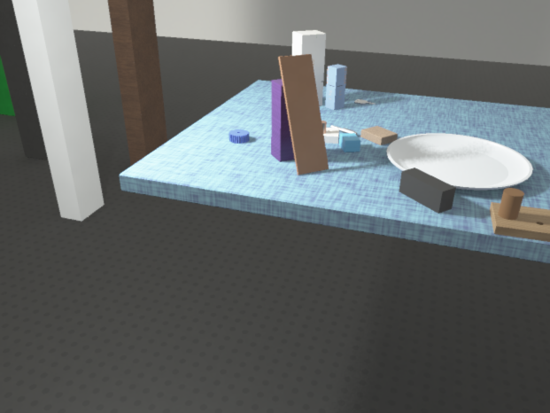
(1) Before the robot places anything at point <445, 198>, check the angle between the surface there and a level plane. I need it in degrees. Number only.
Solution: 89
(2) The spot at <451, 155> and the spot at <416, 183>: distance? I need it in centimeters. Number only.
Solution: 19.4
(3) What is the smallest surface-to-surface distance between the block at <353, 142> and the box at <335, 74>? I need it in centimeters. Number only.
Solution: 20.3
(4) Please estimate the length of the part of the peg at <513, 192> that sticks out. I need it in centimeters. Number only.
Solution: 3.4
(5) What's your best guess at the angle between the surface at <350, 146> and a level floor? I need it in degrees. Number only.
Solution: 90
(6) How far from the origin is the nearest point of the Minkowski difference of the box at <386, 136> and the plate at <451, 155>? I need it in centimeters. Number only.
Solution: 2.2
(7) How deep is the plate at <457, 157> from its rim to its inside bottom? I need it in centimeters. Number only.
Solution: 1.4
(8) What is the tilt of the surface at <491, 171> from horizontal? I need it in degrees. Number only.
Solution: 0
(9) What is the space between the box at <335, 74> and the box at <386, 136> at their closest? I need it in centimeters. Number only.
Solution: 15.5
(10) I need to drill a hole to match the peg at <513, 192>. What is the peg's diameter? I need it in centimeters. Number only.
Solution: 2.4
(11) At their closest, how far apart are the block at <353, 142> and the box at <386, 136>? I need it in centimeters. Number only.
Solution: 3.7
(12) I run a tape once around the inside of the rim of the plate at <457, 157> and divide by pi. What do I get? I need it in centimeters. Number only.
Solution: 21.7
